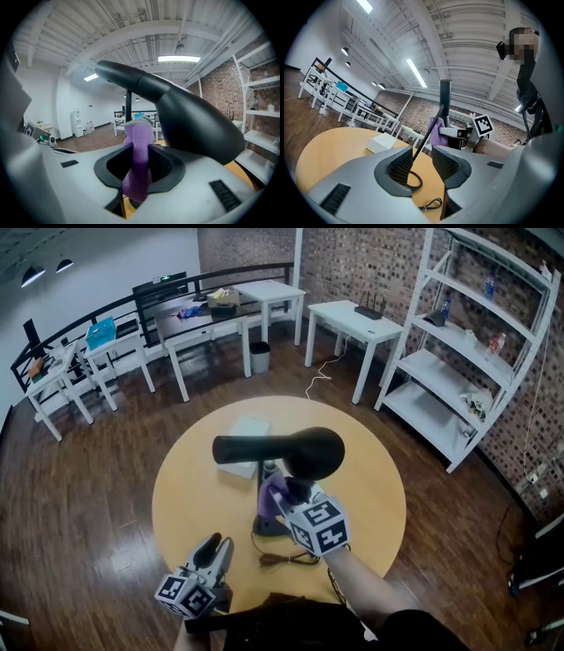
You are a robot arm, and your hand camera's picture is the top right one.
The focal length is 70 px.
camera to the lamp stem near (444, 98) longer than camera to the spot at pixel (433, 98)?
No
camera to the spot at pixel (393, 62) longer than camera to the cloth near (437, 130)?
Yes
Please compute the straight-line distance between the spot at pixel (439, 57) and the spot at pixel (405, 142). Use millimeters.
About 3195 millimeters
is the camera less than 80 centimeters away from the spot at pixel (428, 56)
No
